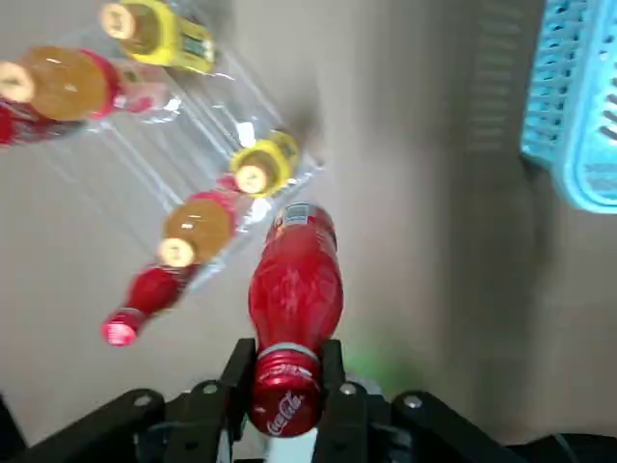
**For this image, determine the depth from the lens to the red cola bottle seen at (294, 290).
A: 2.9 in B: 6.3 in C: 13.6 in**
B

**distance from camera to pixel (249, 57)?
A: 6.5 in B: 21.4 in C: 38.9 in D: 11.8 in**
B

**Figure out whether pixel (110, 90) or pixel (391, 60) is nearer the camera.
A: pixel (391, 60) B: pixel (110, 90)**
B

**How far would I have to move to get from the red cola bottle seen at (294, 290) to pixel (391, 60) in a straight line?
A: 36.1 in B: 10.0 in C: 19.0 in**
C

